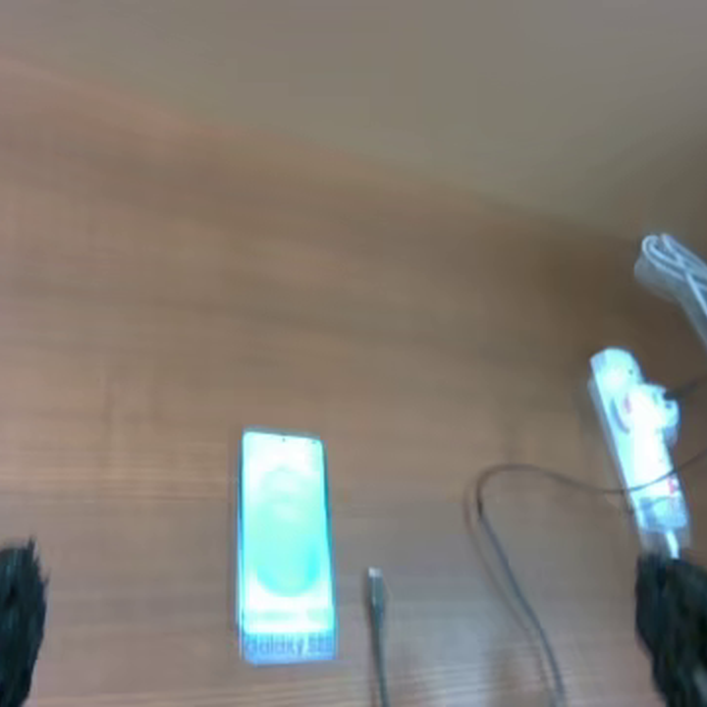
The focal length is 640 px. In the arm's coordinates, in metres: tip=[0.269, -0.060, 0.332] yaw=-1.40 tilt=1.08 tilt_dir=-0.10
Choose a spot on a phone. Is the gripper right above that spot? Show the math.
Phone: pixel (287, 617)
Going straight down, the gripper lands at: (71, 702)
Offset right in the picture ≈ 0.129 m
Offset up in the picture ≈ 0.057 m
Picture right, in the arm's axes = (cos(yaw), sin(yaw)) = (cos(-1.40), sin(-1.40)) = (0.170, -0.985)
Picture up, in the arm's axes = (-sin(yaw), cos(yaw)) = (0.985, 0.170)
Move = offset right × picture right + offset up × picture up = 0.129 × (0.170, -0.985) + 0.057 × (0.985, 0.170) = (0.078, -0.117) m
Target = tip + move = (0.269, -0.060) + (0.078, -0.117) = (0.347, -0.177) m
Distance to move = √(0.078² + (-0.117)²) = 0.141 m
Lined up (within 0.02 m)? 0.141 ≥ 0.02, so no
